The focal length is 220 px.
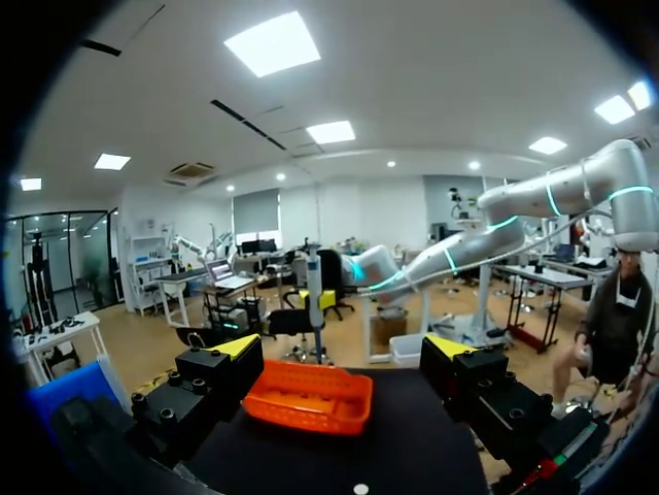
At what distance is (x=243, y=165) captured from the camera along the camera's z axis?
3597mm

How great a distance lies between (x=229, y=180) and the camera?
13.237 feet

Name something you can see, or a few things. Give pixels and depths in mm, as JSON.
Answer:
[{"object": "basket", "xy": [309, 397], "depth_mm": 469}]

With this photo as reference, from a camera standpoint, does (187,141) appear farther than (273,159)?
No

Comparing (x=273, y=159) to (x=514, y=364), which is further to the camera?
(x=273, y=159)

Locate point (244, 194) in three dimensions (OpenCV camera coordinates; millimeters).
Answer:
(-2681, -1779, 5542)

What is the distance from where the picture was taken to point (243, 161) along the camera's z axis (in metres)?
3.391

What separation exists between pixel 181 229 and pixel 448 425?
5569 millimetres

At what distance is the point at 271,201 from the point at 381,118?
389.9 cm

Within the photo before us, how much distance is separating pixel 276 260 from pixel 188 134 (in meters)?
3.646

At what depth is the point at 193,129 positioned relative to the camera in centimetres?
188.2

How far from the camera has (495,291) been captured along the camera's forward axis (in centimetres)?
338.2

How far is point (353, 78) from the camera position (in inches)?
60.58

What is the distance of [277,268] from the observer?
2.466m

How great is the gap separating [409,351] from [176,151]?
3.838 meters

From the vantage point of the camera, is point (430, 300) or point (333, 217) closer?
point (430, 300)

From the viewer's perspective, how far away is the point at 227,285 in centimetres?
186.0

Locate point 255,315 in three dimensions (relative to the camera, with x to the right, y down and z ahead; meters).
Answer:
(-1.072, 0.727, 2.574)
